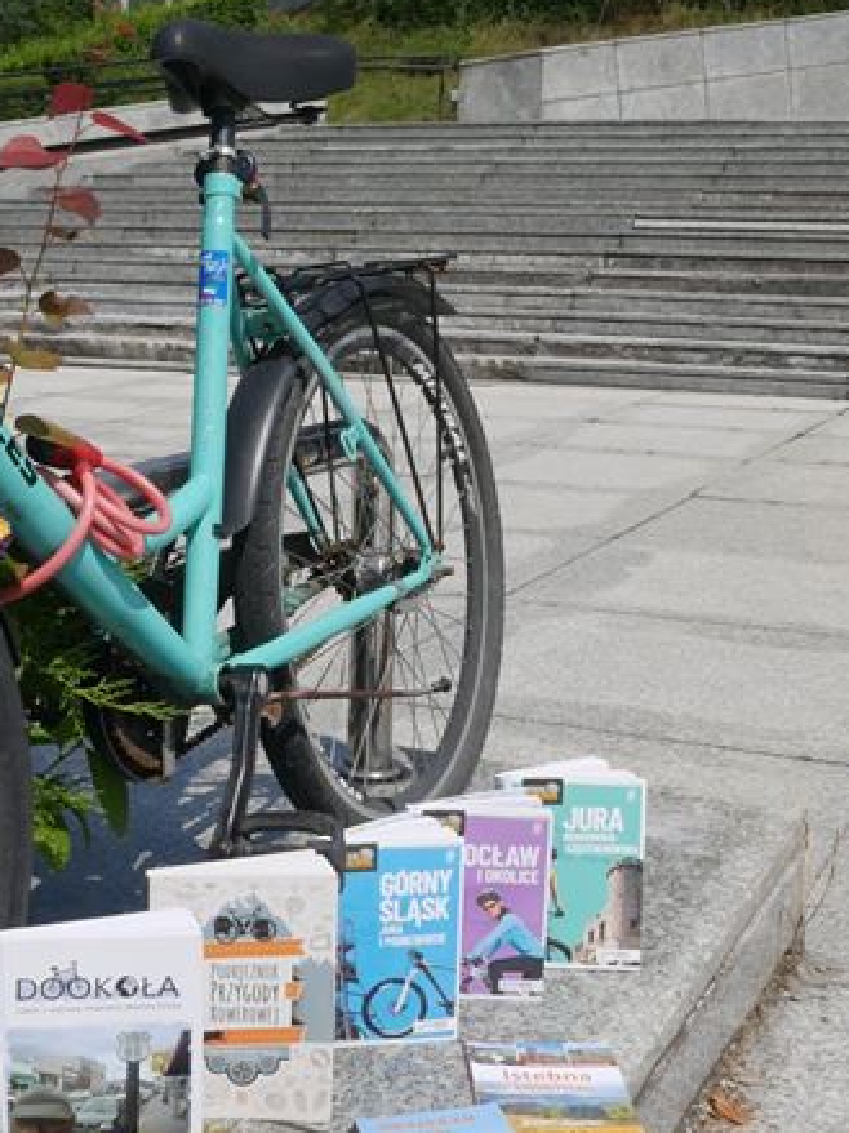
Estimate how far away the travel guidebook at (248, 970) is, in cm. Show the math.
Edge pixels: (243, 857), (241, 1122)
Actual span ≈ 35.6 cm
Span in pixels = √((243 − 241)² + (1122 − 857)²) = 265 px
Focal length ≈ 1820 px
Distance from the camera = focal length × actual span ÷ span in pixels = 1820 × 35.6 ÷ 265 = 244.5 cm
